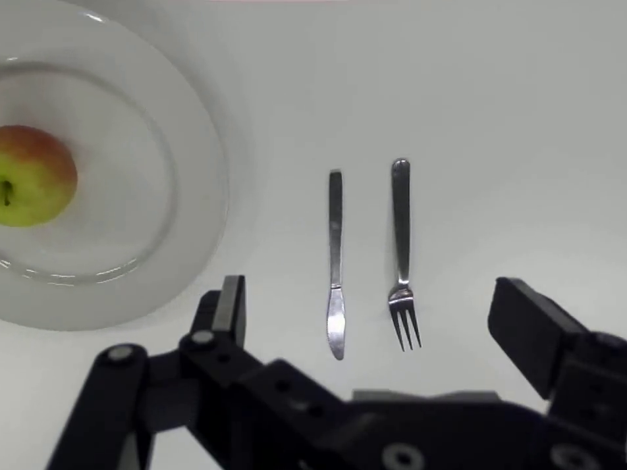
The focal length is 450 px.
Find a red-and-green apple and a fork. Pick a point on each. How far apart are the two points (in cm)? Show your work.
Red-and-green apple: at (16, 166), depth ≈ 27.9 cm
Fork: at (402, 308), depth ≈ 44.2 cm
Difference across the image ≈ 30.6 cm
Depth difference = 44.2 - 27.9 = 16.3 cm
Total distance = √(difference across the image² + depth difference²) = √(30.6² + 16.3²) = 34.7 cm
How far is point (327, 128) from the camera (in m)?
0.359
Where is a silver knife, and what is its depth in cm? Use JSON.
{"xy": [334, 182], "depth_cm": 37.9}
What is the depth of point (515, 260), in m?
0.437
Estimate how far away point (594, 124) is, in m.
0.385
